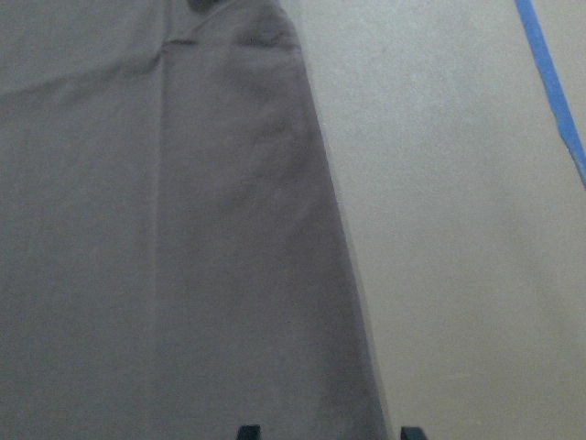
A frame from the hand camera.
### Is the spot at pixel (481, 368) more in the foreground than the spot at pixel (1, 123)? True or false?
True

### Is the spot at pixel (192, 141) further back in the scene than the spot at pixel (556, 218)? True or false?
True

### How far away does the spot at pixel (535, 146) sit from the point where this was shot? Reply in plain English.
It's about 10.1 inches away.

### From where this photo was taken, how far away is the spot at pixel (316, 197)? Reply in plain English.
Approximately 10.8 inches.

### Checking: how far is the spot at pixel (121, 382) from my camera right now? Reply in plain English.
Somewhere near 10.5 inches.

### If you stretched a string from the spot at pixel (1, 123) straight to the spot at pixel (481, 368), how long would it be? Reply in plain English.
I get 15.4 inches.

